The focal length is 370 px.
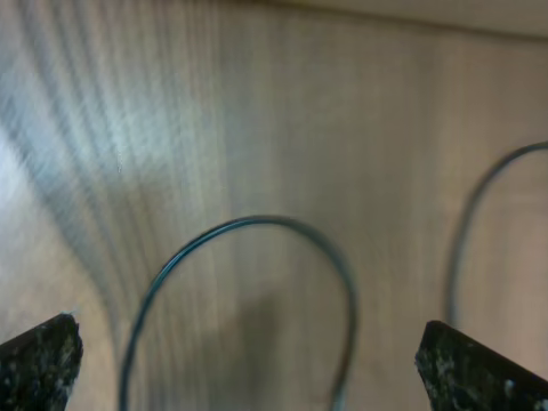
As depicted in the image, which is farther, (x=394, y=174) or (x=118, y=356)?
(x=394, y=174)

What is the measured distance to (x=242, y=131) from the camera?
16.4cm

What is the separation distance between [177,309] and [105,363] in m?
0.04

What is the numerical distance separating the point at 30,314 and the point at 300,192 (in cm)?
12.3

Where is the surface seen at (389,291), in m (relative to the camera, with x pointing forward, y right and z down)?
(0.202, 0.062, 0.046)

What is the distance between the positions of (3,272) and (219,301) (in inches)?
3.34

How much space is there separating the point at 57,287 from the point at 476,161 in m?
0.23

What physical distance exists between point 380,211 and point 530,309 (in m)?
0.14

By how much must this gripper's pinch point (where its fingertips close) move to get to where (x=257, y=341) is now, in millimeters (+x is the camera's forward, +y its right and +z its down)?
(78, -2, 30)

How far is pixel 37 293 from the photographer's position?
135 millimetres

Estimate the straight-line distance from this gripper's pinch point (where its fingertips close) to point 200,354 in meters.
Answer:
0.08

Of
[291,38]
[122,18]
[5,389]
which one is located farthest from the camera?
[291,38]

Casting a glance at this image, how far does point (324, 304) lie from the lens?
18.6cm

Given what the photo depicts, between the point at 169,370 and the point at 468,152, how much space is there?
0.646 ft

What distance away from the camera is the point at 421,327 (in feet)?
0.70

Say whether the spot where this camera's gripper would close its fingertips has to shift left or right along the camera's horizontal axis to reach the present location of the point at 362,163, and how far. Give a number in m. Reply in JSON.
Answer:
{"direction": "right", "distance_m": 0.050}

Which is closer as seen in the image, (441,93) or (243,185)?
(243,185)

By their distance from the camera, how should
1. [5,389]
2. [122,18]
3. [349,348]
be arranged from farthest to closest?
[349,348], [122,18], [5,389]

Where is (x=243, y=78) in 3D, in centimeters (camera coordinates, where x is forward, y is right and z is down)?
(16.2, -1.3, -5.6)

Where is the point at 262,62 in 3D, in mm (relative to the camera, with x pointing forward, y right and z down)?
(165, -6, -64)

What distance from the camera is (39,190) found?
13.4 centimetres

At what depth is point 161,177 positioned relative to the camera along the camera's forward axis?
0.15 metres

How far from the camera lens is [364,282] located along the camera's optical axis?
0.640ft

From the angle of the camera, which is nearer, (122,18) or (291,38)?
(122,18)

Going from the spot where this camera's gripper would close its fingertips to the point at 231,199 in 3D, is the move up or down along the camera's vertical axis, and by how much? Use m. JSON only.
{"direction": "up", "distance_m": 0.037}

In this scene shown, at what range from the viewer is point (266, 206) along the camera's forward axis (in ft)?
0.56

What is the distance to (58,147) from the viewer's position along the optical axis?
0.444 ft
